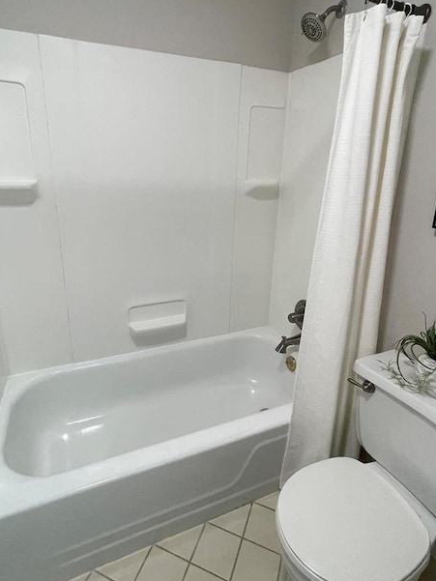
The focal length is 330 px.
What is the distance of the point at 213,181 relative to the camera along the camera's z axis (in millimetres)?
1724

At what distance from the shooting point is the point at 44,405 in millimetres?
1682

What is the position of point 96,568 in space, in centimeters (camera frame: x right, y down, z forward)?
(-44, 98, 129)

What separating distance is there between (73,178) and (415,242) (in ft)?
4.73

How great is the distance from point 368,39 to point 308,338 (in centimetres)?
102

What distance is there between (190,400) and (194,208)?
1087 millimetres

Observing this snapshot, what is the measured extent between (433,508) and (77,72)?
1.99 metres

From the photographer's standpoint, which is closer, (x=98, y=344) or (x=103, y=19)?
(x=103, y=19)

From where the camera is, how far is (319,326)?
125 centimetres

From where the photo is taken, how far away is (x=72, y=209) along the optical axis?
151cm

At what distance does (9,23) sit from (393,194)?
5.21 feet

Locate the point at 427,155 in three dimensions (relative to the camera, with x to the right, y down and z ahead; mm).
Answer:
(736, -482, 1139)

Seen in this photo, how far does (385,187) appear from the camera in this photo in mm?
1136

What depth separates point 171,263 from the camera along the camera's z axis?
1806 millimetres

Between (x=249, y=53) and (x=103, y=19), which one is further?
(x=249, y=53)

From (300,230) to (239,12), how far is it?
1121 mm

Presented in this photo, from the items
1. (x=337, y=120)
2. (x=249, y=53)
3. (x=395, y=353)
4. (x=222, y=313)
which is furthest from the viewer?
(x=222, y=313)

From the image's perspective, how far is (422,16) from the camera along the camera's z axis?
1027mm

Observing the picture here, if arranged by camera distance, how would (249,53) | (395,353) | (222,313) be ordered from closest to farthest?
(395,353) < (249,53) < (222,313)

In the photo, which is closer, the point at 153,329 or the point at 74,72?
the point at 74,72

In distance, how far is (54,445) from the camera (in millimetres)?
1641

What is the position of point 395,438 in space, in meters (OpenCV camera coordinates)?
(0.57, 0.46, 1.12)

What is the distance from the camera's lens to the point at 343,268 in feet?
3.79
